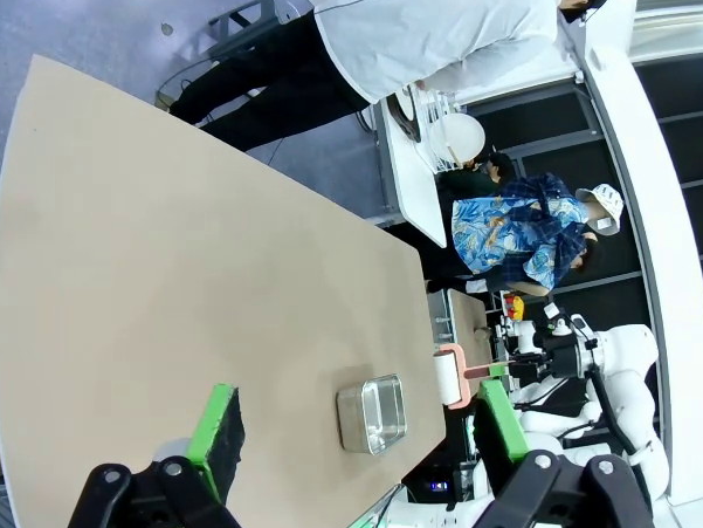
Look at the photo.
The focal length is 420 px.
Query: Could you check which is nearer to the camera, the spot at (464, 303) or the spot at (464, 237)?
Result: The spot at (464, 237).
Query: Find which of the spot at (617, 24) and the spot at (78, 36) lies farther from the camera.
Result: The spot at (617, 24).
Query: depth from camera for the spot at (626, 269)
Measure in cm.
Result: 389 cm.
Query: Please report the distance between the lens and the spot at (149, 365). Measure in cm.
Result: 37 cm.
